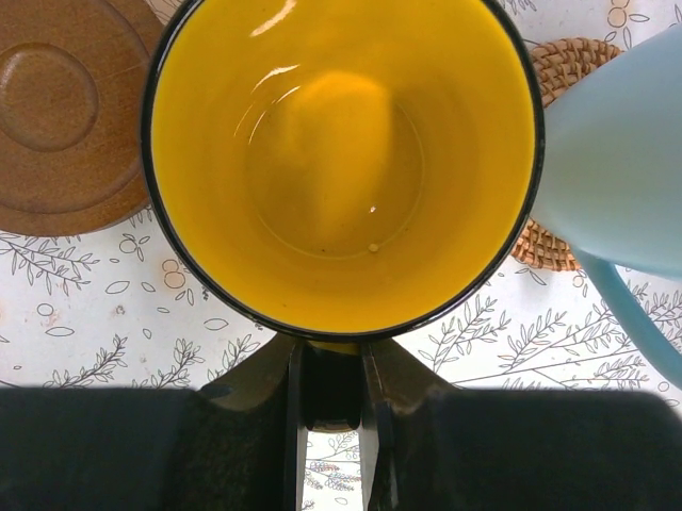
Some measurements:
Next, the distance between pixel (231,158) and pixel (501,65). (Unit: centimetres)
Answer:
8.0 cm
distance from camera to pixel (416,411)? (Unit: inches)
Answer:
1.6 in
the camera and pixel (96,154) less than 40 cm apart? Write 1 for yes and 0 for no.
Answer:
1
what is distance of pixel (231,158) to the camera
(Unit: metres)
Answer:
0.128 m
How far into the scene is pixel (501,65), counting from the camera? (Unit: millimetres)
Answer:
91 mm
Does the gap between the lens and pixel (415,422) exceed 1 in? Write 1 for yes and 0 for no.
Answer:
1
